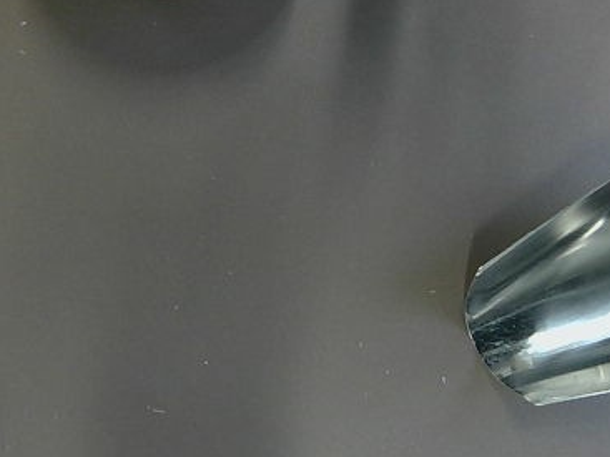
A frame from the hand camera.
the spot at (509, 15) depth estimate (centimetres): 38.4
lens-to-spot at (173, 308) distance (centimetres): 38.4
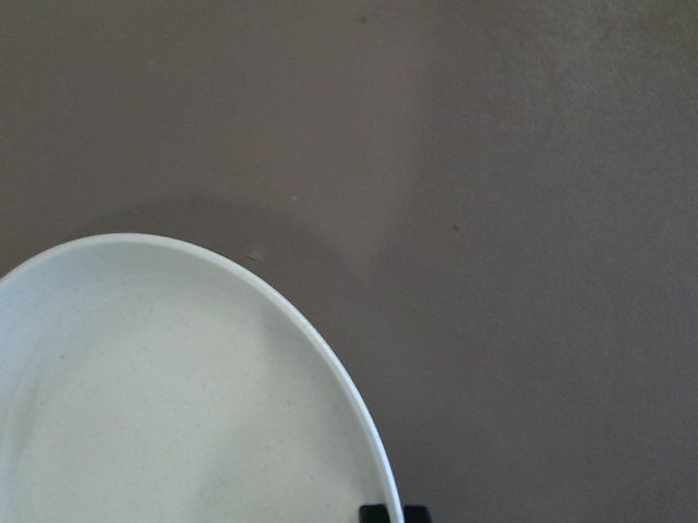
the spot at (257, 452) depth estimate (centimetres): 18.5
lens-to-plate at (164, 413) distance (centimetres): 19.7
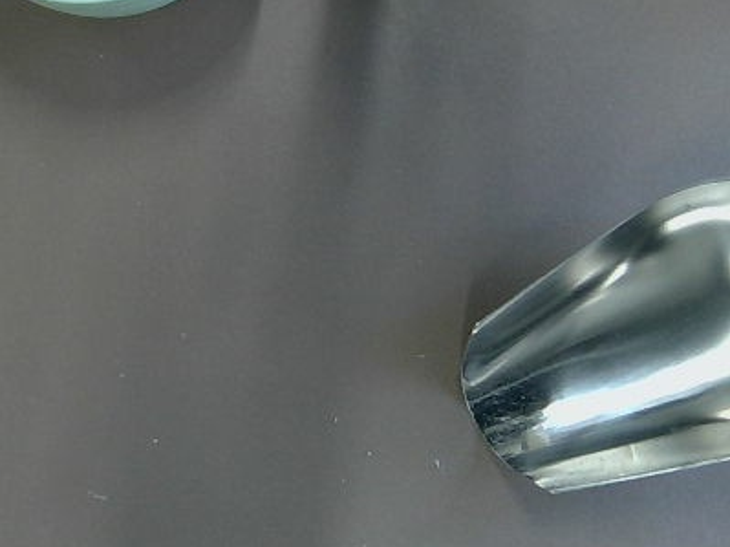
the metal scoop at (677, 332) depth estimate (centimetres): 34.0
lens-to-spot at (436, 48) distance (centimetres): 37.1
